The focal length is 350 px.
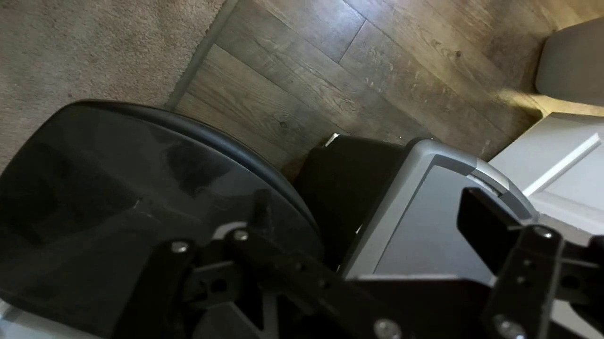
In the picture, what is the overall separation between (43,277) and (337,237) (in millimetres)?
388

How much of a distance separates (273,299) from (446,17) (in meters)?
1.173

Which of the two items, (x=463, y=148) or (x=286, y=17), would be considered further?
(x=463, y=148)

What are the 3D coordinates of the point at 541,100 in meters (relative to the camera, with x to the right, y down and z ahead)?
(0.833, -0.243, 1.214)

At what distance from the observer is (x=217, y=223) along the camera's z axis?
0.431 meters

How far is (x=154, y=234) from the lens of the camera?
1.358ft

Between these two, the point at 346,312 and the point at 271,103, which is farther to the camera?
the point at 271,103

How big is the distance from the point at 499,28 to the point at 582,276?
1.232 meters

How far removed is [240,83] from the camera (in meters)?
0.974

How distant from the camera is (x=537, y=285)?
8.6cm

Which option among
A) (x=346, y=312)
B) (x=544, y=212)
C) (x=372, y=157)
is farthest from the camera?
(x=544, y=212)

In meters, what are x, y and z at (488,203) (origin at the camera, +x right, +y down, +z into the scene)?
(0.075, 0.014, 0.141)

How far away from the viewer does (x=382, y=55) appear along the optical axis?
1.040 meters

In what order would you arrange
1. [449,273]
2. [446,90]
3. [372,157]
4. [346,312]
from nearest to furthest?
[346,312]
[449,273]
[372,157]
[446,90]

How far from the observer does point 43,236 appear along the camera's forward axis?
0.392 meters

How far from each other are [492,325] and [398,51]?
1.082 meters

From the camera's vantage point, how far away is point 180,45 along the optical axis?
2.972 feet

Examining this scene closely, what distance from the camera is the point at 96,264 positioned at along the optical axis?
413mm

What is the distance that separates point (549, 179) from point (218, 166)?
3.232 feet

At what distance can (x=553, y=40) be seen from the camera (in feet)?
3.692

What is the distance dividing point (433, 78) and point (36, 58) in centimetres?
108.8

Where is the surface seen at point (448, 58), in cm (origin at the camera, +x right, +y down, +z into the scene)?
(45.6, -35.3, 109.1)
